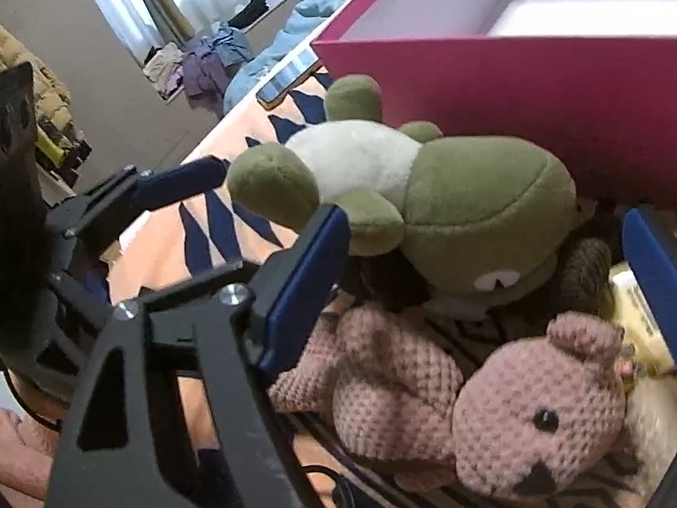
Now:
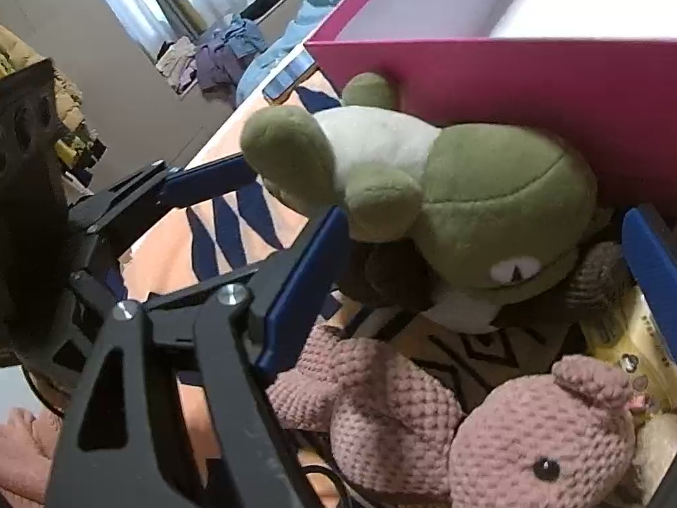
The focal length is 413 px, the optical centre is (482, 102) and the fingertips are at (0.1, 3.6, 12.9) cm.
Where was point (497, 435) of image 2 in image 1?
[499, 390]
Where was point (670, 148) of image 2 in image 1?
[649, 136]
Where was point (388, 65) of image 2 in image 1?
[387, 63]
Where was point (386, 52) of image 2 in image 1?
[389, 49]
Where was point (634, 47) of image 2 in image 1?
[615, 43]
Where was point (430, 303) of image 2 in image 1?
[425, 297]
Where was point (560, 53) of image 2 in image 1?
[550, 49]
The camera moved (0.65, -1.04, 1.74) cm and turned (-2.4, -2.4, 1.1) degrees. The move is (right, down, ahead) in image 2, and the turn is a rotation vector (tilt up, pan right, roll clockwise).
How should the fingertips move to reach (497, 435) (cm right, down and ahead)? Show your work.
Match in image 1: (499, 390)
Lens distortion: too large to triangulate
Depth by eye ≈ 8.5 cm
Right of the camera ≈ 0.4 cm
Down from the camera ≈ 9.1 cm
Offset = (right, down, depth) − fingertips = (0.4, 9.1, 8.5) − (0.1, 3.6, 12.9) = (0.3, 5.5, -4.4) cm
Would the fingertips close on that exact spot? no
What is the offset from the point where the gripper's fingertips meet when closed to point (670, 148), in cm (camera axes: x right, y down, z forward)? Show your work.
Match in image 1: (649, 136)
Lens distortion: noticeable, but triangulation still works here
Corrected for the turn = (649, 136) rotated by (2.4, 2.4, -1.1) degrees = (670, 116)
Shift in y = 116 − 148 = -32 px
Pixels from centre = 116 − 102 = 14 px
Depth = (focal length × move down − pixels from centre × move ahead) / shift = (413 × (-1.04) − 14 × 1.74) / (-32) = (-429.52 − 24.36) / (-32) = -453.88 / (-32) = 14.2 cm
Right of the camera ≈ 7.0 cm
Down from the camera ≈ 1.7 cm
Offset = (right, down, depth) − fingertips = (7.0, 1.7, 14.2) − (0.1, 3.6, 12.9) = (6.9, -1.9, 1.3) cm
Would the fingertips close on that exact spot? no
